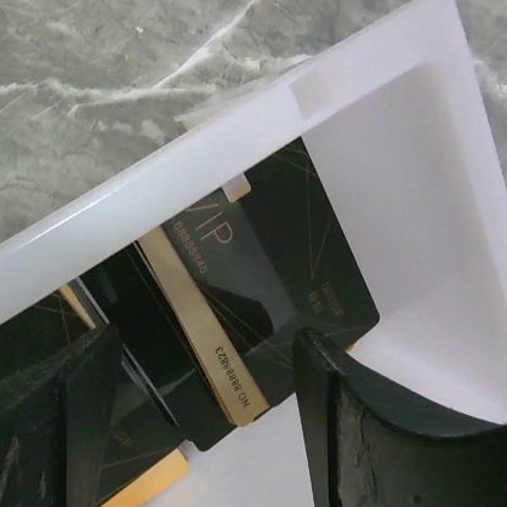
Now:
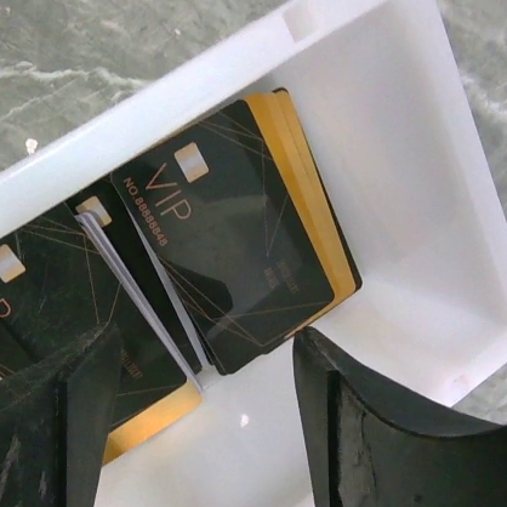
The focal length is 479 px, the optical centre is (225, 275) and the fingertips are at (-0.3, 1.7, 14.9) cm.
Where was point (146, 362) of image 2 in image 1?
[136, 425]
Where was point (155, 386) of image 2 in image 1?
[143, 453]
